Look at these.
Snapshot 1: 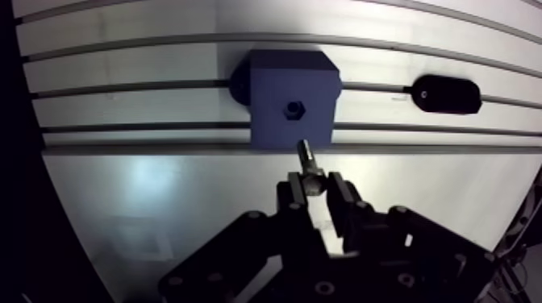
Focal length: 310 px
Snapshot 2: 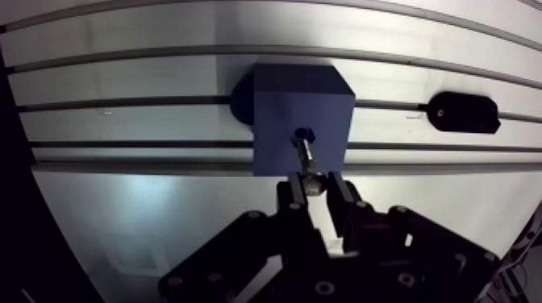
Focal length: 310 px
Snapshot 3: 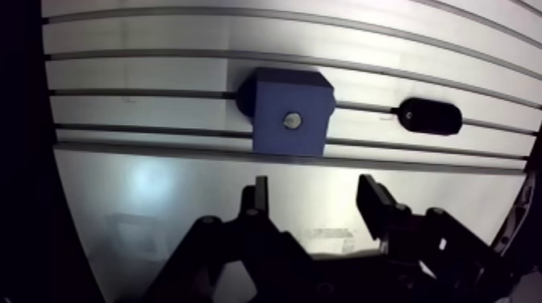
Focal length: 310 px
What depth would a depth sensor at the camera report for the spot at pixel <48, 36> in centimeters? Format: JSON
{"answer_cm": 31.2}

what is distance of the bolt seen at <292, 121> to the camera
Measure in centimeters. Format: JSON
{"answer_cm": 30.2}

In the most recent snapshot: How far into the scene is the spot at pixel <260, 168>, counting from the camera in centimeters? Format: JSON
{"answer_cm": 39.8}

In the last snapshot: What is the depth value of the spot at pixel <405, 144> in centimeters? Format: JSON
{"answer_cm": 40.2}

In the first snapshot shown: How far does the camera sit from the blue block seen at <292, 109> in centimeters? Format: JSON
{"answer_cm": 27.2}

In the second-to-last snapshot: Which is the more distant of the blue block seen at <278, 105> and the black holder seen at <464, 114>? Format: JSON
{"answer": "black holder"}

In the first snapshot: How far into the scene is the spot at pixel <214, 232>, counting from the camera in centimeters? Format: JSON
{"answer_cm": 42.5}

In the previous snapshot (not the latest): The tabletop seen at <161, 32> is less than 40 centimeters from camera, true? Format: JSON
{"answer": true}

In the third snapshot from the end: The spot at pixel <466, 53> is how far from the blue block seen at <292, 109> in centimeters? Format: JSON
{"answer_cm": 23.7}

